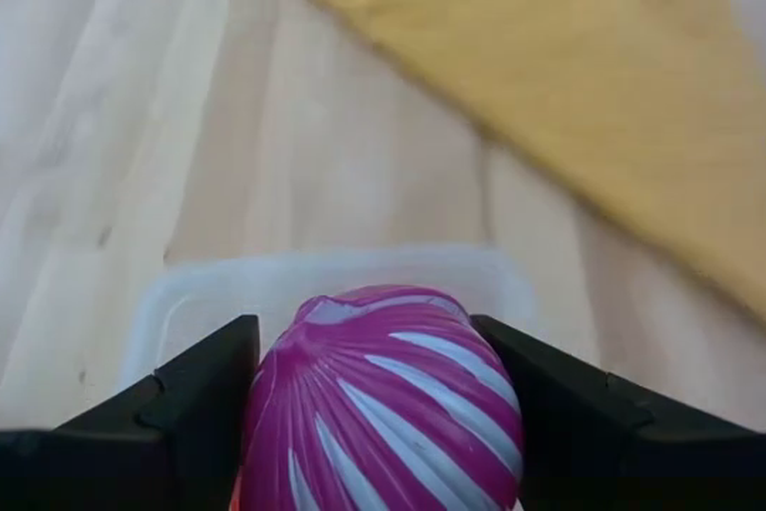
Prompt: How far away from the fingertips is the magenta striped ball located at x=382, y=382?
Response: Approximately 3.3 cm.

